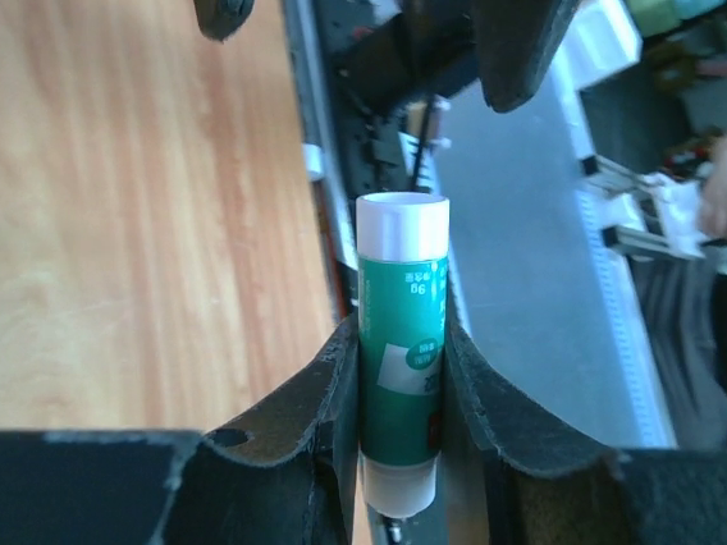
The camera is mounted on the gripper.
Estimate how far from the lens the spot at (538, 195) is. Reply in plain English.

The depth of the spot at (538, 195) is 25.7 inches.

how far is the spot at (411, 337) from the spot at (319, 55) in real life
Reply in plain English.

Between the spot at (319, 55) and the spot at (411, 337), the distance is 14.2 inches.

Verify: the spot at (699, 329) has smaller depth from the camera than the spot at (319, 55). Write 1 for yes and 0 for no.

0

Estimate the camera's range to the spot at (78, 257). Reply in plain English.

The scene depth at the spot at (78, 257) is 10.5 inches.

